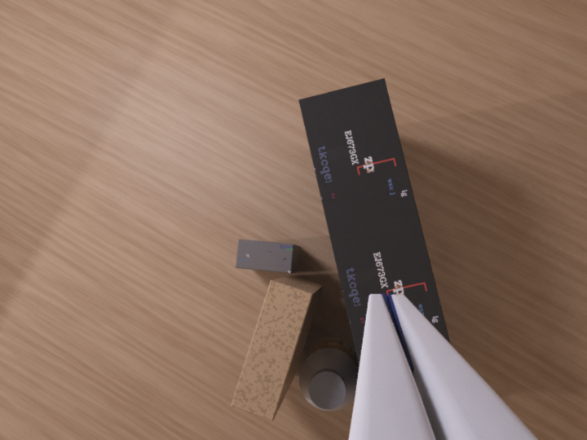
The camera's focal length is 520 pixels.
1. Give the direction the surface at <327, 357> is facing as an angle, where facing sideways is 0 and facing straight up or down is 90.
Around 29°.
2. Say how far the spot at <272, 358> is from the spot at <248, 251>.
Around 4.8 inches.
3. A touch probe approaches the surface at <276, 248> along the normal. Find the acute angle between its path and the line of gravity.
Around 1°.
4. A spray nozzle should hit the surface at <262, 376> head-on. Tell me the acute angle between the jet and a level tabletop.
Around 90°.
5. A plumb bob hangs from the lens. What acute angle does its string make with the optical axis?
Around 8°.
